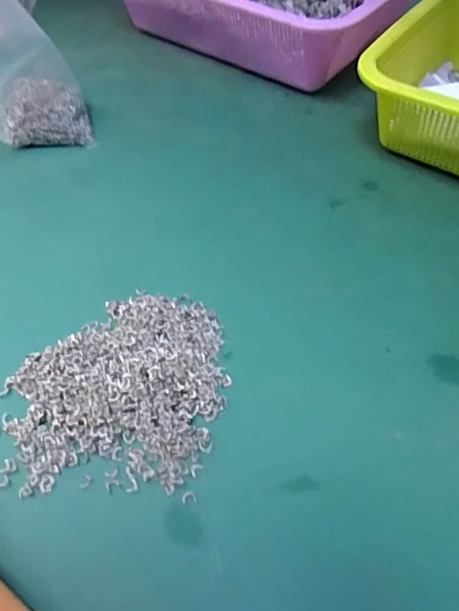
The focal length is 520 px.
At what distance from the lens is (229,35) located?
1.546 feet

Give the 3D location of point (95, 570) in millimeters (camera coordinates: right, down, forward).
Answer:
(-65, 127, 250)

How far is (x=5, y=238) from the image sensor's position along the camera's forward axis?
0.391 metres

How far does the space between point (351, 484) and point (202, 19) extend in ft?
1.379

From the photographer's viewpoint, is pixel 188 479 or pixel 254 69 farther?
pixel 254 69

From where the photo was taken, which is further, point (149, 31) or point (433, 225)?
point (149, 31)

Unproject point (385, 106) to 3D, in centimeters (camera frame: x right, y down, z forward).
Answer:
(11.6, -15.0, 39.7)

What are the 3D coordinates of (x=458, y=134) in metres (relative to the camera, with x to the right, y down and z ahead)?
(0.163, -0.123, 0.383)

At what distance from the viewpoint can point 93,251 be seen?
0.397m

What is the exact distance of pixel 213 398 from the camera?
299mm

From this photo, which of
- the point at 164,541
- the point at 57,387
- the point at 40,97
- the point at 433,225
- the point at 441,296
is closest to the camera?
the point at 164,541

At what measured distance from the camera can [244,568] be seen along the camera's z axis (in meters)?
0.250

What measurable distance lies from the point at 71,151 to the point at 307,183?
20.4 cm

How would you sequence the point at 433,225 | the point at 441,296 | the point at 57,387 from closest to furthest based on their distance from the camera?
the point at 57,387
the point at 441,296
the point at 433,225

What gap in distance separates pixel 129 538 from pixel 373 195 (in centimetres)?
28.9

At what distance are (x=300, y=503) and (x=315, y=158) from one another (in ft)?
0.894

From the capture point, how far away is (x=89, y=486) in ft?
0.890

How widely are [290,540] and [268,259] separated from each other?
0.186 meters

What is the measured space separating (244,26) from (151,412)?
352 mm

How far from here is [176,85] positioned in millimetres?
487

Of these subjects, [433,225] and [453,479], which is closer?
[453,479]

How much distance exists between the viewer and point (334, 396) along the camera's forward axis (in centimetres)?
30.4

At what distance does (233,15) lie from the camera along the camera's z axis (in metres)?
0.446
